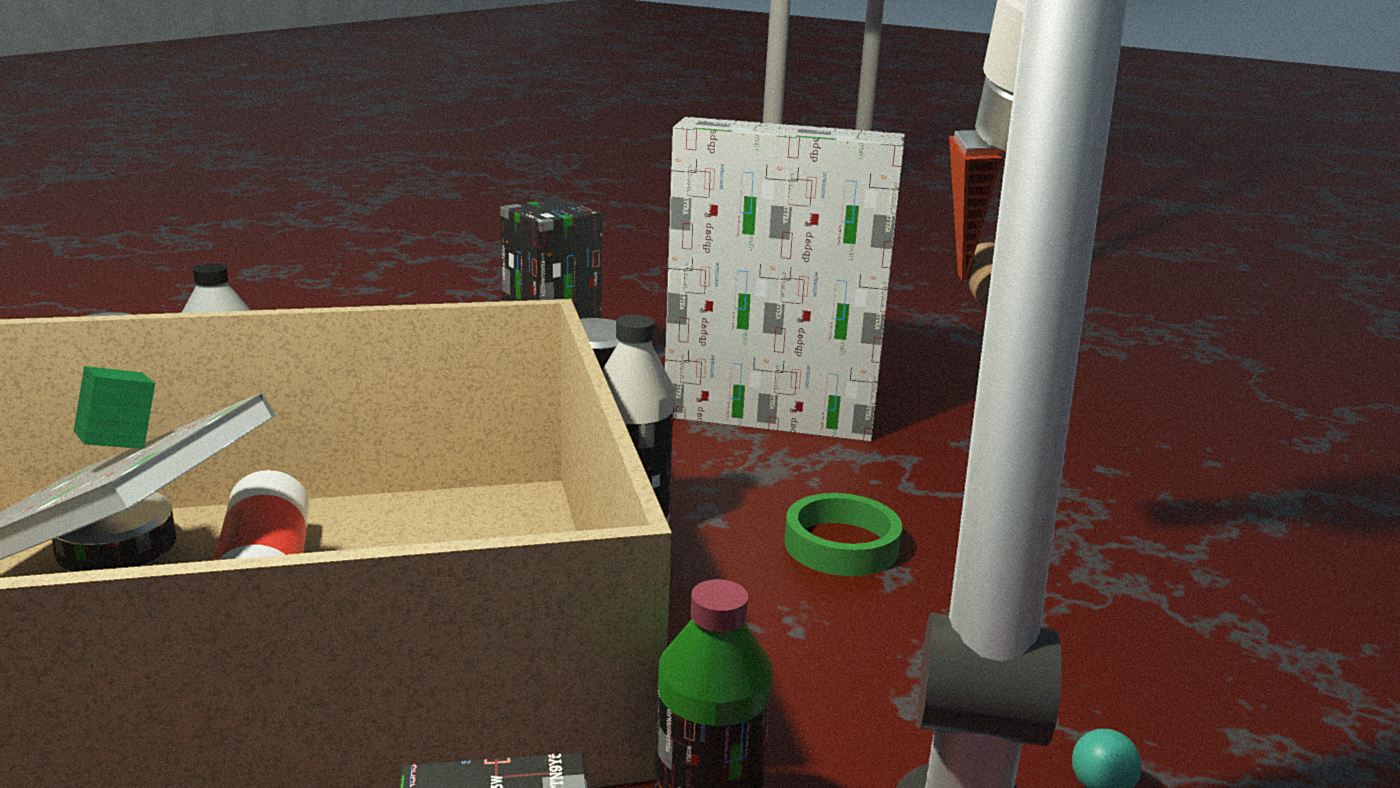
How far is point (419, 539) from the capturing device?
0.953 meters

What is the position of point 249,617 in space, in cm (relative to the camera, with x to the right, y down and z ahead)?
(-23.1, 11.5, 60.7)

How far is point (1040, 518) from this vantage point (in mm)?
585

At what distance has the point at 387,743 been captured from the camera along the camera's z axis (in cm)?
65.7

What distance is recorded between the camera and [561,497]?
1029mm

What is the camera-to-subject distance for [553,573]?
0.640 meters

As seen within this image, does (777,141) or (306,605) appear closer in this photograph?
(306,605)

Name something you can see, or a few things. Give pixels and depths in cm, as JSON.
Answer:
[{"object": "can", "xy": [120, 539], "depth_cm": 87.4}, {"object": "box", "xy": [779, 273], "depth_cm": 111.9}]

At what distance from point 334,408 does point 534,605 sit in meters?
0.412

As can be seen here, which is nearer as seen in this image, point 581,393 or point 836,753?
point 836,753

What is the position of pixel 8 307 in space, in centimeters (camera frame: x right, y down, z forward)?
(-82.6, -10.3, 141.3)

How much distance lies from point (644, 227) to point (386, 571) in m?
1.302

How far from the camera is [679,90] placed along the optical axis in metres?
3.144

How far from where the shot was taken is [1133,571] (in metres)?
0.960

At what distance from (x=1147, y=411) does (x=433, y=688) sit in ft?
2.923

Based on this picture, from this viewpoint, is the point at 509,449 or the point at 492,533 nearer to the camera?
the point at 492,533

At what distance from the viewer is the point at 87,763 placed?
618mm

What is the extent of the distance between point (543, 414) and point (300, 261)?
0.756 metres
